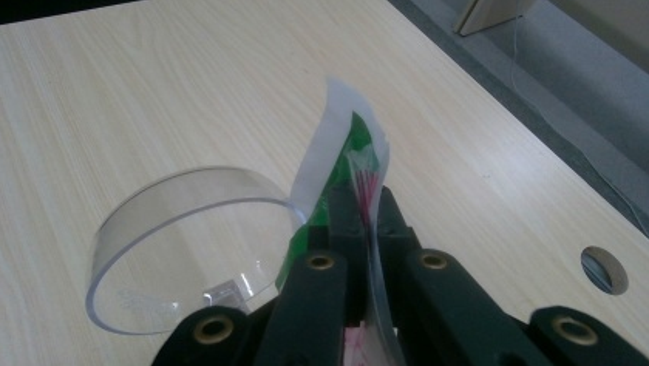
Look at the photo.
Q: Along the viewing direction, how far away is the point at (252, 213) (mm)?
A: around 293 mm
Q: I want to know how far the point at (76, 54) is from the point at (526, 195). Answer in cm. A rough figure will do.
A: around 50 cm
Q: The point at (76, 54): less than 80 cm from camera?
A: yes
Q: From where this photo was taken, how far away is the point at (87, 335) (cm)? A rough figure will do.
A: around 23 cm
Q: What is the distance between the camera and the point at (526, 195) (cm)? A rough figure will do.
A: around 36 cm
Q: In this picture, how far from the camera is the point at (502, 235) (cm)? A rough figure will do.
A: around 33 cm
